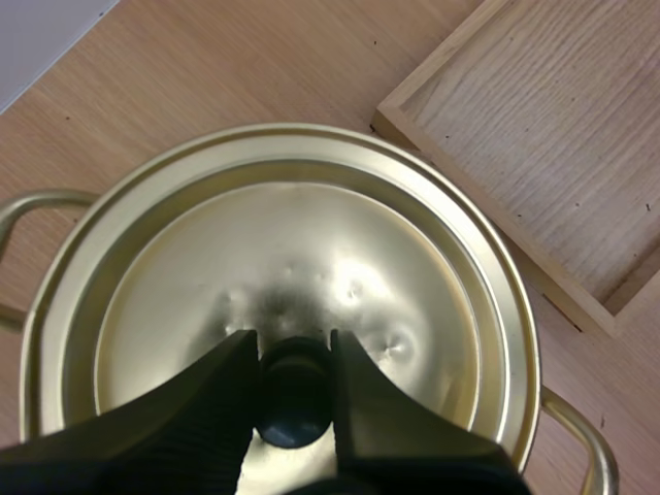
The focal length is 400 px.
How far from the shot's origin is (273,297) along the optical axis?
5.57 inches

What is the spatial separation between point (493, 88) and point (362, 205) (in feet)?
0.40

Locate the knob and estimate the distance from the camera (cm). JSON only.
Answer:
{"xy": [293, 407], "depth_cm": 11.6}

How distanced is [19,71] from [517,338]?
0.28m

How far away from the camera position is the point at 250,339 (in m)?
0.12

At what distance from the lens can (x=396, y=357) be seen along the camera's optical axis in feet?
0.47

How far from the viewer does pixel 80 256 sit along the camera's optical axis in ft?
0.42

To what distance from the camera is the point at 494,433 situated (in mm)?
136

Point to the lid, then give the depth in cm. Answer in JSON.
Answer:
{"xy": [309, 258], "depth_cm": 14.3}

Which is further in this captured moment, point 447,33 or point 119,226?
point 447,33

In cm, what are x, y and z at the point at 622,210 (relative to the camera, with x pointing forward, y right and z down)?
(20.9, 15.0, -1.8)

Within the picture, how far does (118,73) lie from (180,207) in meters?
0.13

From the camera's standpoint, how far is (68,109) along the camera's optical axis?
0.22m

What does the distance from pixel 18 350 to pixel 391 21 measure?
0.27m

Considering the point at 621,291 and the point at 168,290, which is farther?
the point at 621,291

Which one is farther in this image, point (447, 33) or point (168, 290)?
point (447, 33)

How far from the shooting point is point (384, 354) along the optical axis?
5.61 inches

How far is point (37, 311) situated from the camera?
0.12 m

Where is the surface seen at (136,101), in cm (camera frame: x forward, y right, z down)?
(21.8, -11.0, -7.9)
